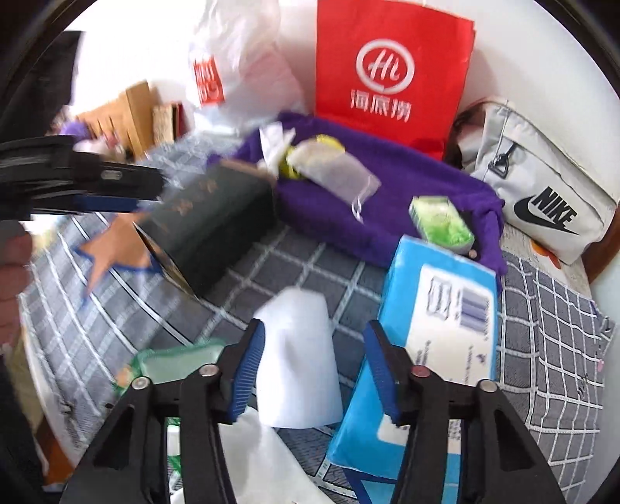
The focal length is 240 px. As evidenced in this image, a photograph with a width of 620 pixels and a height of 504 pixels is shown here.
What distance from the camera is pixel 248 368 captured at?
8.4cm

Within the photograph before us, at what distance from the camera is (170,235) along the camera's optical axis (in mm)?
157

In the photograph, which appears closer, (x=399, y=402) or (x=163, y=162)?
(x=399, y=402)

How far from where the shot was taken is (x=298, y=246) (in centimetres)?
23.5

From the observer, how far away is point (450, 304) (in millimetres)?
135

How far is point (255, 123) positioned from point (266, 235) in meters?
0.245

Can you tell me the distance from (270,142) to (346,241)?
0.172 meters

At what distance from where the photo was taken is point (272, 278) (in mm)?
212

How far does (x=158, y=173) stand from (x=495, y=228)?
33.2 cm

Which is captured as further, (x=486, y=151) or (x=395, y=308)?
(x=486, y=151)

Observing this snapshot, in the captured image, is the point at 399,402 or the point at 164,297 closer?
the point at 399,402

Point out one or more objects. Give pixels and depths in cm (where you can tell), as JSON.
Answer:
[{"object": "mesh pouch", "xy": [336, 170]}, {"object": "dark green book", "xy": [209, 225], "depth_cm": 16.9}, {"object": "purple towel", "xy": [387, 186], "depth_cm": 30.1}, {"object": "green wipes pack", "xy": [174, 364], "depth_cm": 14.0}, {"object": "green tissue pack", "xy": [441, 221], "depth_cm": 23.2}, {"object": "white Nike bag", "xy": [543, 186]}]

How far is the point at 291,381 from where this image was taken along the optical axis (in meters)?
0.111

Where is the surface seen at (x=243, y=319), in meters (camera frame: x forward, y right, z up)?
(0.186, -0.058, -0.045)

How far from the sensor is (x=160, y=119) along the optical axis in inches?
24.03

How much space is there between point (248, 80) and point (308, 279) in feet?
1.040

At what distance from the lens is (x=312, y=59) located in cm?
35.4

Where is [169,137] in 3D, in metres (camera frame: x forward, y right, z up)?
(0.637, -0.510, 0.445)
